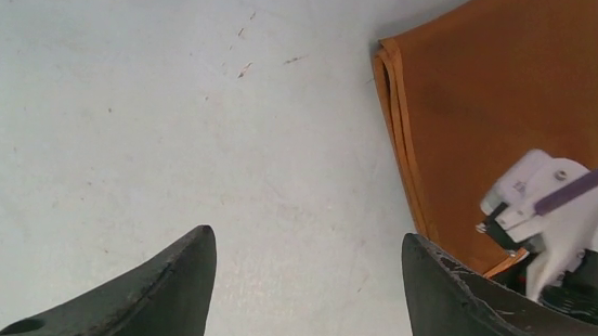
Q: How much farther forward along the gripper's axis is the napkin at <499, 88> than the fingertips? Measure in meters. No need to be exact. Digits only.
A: 0.21
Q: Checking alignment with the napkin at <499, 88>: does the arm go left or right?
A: right
